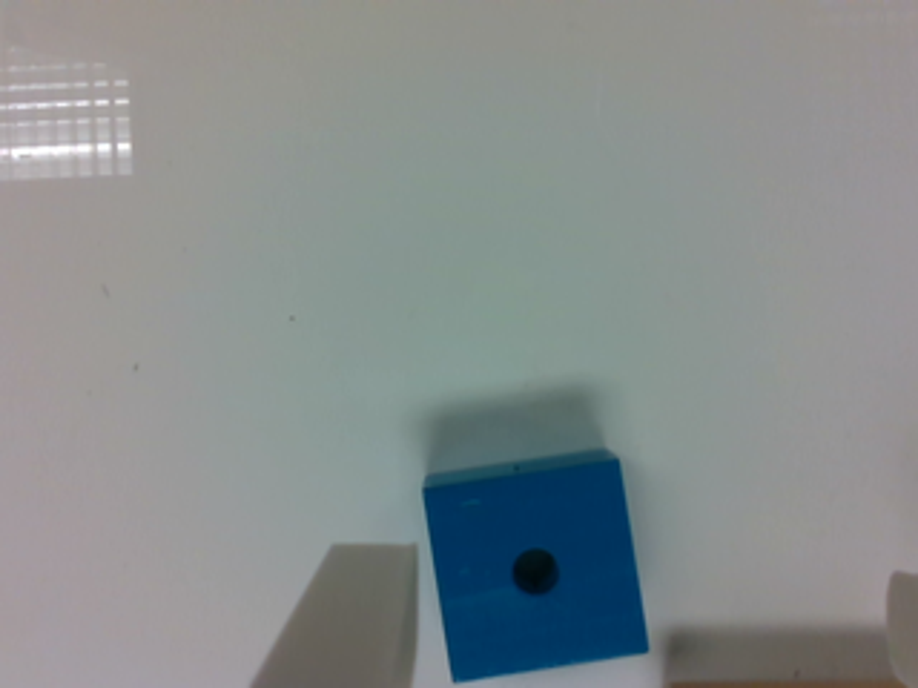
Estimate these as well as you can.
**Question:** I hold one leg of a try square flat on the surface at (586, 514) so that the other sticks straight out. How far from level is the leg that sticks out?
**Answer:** 90 degrees

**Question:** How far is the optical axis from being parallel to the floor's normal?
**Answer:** 2 degrees

